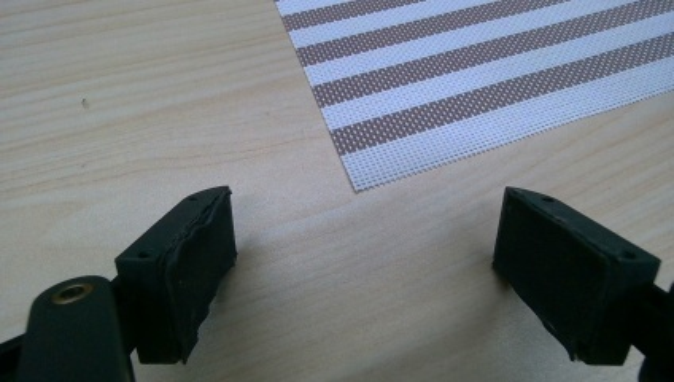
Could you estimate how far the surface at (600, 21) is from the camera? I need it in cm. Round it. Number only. 15
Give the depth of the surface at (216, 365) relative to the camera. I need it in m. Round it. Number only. 0.09
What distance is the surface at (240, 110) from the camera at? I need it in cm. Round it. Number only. 13
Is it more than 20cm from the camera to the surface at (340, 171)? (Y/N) N
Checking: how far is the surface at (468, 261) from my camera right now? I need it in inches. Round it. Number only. 4
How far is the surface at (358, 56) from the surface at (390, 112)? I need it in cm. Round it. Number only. 3
